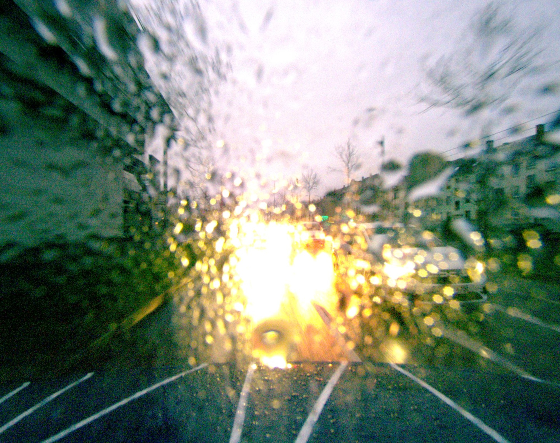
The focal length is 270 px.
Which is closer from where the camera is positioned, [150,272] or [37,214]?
[150,272]

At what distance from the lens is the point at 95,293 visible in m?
5.29

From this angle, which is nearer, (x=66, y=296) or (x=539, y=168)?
(x=66, y=296)

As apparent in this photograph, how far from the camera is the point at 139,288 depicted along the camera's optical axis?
600 cm

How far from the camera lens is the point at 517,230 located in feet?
107

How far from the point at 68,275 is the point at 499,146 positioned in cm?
6567

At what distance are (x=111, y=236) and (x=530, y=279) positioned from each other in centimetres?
2613

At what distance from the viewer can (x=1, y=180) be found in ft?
39.7

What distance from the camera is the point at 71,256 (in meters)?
12.6

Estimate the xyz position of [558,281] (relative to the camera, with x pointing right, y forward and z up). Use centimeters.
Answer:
(632, 692, -139)

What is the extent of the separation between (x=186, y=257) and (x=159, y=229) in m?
26.6

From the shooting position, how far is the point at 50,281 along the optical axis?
7.05 meters

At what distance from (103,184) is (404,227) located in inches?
1993

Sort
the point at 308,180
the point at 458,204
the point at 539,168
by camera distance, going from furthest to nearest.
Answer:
the point at 458,204 > the point at 539,168 > the point at 308,180

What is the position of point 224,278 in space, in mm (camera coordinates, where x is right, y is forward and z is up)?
(-1801, 8290, -1777)

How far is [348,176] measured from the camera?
2293 centimetres

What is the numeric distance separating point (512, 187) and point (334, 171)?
123 ft

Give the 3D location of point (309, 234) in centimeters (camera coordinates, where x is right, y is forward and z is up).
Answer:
(177, 1829, -88)

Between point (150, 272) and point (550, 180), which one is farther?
point (550, 180)

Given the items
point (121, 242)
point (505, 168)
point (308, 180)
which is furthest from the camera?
point (505, 168)

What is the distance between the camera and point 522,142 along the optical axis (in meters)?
48.1

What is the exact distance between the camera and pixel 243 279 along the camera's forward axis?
8082 mm

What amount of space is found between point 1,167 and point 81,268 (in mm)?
8548
